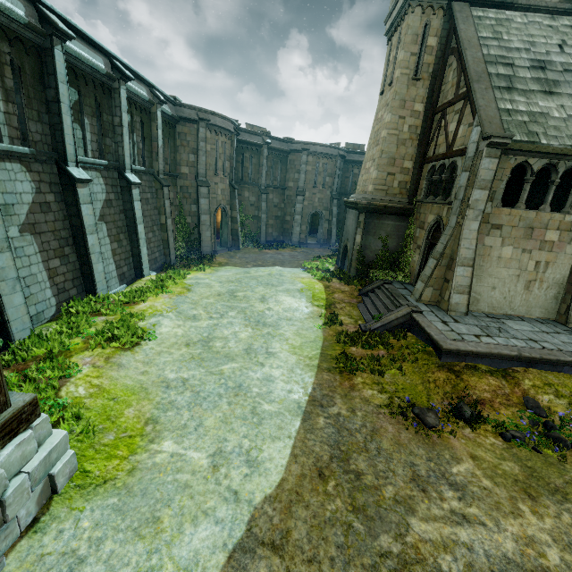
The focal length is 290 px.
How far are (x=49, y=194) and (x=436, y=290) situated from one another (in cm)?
1543

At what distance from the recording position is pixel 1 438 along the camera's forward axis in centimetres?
394

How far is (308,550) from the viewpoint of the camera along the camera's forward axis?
4496 mm

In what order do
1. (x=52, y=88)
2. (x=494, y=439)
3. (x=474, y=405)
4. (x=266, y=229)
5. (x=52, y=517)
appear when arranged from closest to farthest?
1. (x=52, y=517)
2. (x=494, y=439)
3. (x=474, y=405)
4. (x=52, y=88)
5. (x=266, y=229)

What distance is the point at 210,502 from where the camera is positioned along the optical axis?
504cm

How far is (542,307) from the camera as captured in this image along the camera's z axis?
40.1 ft

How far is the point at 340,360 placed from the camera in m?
9.60

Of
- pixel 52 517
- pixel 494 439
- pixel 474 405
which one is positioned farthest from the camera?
pixel 474 405

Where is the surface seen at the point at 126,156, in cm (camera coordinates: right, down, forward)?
(-764, -619, 1370)

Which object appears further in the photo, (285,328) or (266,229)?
(266,229)

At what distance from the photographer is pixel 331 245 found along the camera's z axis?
32375 millimetres

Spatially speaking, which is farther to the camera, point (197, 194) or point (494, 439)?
point (197, 194)

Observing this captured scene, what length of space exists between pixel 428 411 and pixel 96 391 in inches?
333

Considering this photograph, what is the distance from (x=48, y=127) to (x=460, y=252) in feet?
51.8

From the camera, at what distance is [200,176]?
69.4 feet

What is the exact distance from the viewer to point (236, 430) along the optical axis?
21.6ft

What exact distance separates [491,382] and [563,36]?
16.7 m

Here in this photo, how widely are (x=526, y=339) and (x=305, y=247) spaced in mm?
23279

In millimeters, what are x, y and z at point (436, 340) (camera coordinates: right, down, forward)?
(5023, 1803, 9539)

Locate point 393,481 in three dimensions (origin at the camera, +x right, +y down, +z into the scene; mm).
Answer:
(2201, 3990, 5844)

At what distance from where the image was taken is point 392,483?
5.78 meters

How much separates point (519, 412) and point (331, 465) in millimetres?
5757
